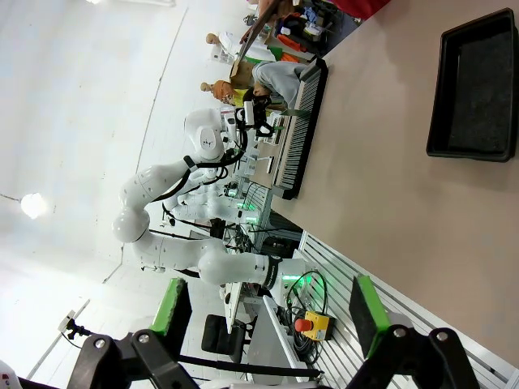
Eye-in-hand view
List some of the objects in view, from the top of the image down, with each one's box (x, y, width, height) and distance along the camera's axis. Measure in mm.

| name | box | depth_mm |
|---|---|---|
| black plastic tray | [427, 9, 92, 153] | 274 |
| black keyboard piano | [272, 58, 56, 141] | 970 |
| cardboard box | [229, 60, 25, 29] | 4888 |
| black office chair | [201, 314, 49, 49] | 2956 |

